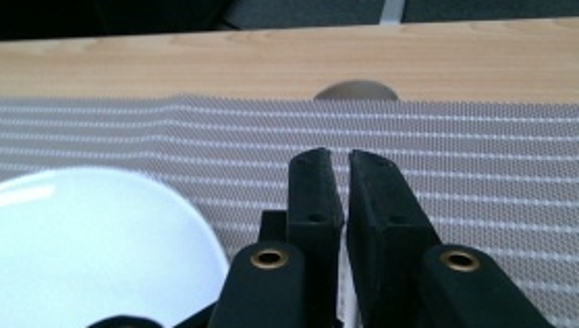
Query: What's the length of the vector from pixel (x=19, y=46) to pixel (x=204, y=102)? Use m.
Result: 0.214 m
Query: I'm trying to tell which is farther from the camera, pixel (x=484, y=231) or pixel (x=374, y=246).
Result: pixel (x=484, y=231)
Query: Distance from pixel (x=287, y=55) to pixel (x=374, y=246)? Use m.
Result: 0.238 m
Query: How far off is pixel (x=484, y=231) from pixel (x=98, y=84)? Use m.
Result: 0.263 m
